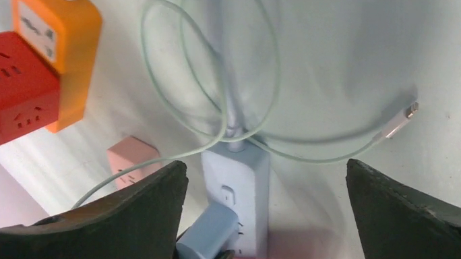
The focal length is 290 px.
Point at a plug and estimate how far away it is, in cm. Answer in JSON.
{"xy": [19, 91], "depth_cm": 20.7}
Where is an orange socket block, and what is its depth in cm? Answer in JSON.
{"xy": [57, 23], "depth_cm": 19.6}
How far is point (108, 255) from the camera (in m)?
0.08
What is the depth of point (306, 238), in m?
0.25
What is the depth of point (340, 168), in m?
0.19
